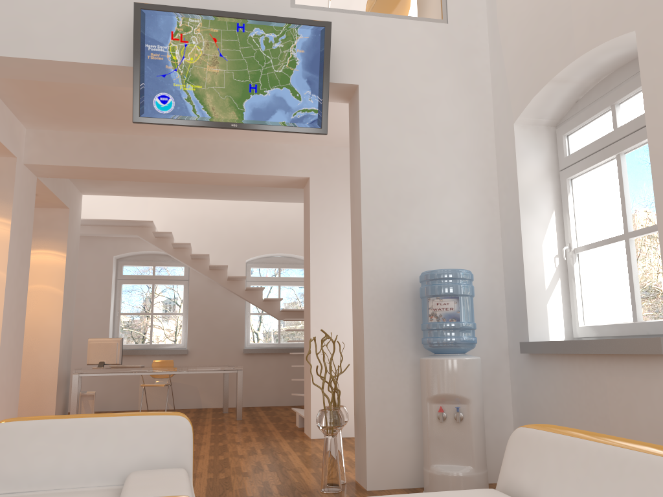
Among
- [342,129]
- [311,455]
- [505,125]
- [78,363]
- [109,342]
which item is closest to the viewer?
[505,125]

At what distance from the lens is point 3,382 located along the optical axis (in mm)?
5815

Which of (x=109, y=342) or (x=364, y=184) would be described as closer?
(x=364, y=184)

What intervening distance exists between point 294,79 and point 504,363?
261cm

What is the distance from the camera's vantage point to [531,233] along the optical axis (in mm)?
4192

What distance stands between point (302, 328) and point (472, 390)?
29.5 feet

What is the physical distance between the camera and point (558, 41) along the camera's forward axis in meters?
3.77

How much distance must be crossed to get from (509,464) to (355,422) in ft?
7.18

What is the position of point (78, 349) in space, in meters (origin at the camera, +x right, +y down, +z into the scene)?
(-4.26, 1.70, 9.67)

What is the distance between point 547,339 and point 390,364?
1.13 meters

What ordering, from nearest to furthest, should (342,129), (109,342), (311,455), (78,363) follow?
(311,455) → (342,129) → (109,342) → (78,363)

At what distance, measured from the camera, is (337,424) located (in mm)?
3956

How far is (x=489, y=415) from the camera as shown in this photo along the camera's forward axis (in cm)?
421

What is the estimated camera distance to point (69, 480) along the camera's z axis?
253cm

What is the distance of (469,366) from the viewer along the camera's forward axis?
12.4ft

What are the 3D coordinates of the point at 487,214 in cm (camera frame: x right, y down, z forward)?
(122, -27, 449)

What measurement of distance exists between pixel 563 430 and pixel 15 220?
19.2 ft

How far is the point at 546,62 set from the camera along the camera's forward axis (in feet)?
12.8

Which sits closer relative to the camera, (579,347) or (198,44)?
(579,347)

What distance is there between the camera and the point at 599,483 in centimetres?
175

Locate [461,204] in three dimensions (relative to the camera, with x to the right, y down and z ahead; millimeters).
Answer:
(1014, -345, 4463)

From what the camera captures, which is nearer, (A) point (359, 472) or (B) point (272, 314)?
(A) point (359, 472)

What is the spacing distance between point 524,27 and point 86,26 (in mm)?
3179
